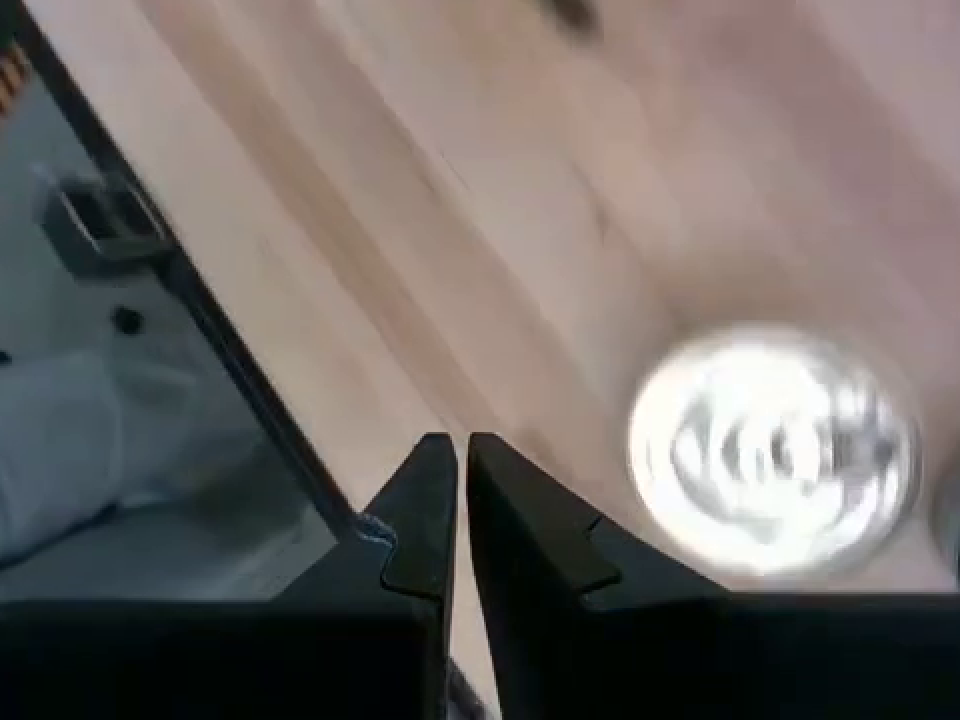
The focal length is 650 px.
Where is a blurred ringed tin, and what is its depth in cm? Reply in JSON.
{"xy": [771, 451], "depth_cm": 22.4}
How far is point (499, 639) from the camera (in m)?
0.08
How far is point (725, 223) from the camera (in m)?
0.24
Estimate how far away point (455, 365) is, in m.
0.30
